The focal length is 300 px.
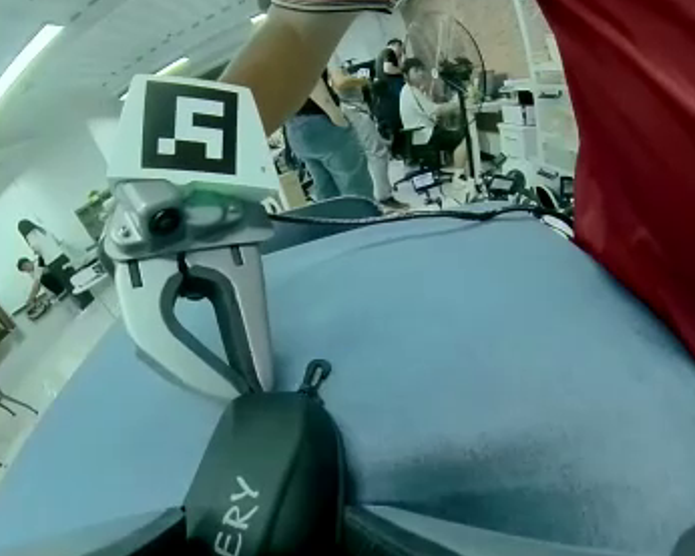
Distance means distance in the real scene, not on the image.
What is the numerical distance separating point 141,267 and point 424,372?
18.3 cm

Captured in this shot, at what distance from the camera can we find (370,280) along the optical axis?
31.5cm

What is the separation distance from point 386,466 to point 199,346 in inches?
4.78

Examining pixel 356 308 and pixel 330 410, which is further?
pixel 356 308

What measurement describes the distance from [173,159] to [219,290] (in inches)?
3.07

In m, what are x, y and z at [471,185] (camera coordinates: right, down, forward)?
(0.792, -0.604, 2.022)

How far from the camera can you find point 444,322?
236 mm

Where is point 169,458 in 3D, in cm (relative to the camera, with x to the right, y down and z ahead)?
(-12.0, 12.2, 15.9)

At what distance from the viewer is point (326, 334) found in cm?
25.3

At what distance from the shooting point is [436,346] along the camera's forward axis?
21.5cm

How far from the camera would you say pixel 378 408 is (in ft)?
0.57

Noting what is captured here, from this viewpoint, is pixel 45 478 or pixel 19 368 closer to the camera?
pixel 45 478

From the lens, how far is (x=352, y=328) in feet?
0.83

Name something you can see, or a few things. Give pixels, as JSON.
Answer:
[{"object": "case", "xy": [266, 514]}]

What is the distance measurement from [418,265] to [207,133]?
0.754 ft

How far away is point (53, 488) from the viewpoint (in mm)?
138

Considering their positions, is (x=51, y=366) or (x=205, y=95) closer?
(x=205, y=95)

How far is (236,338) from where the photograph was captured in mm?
166
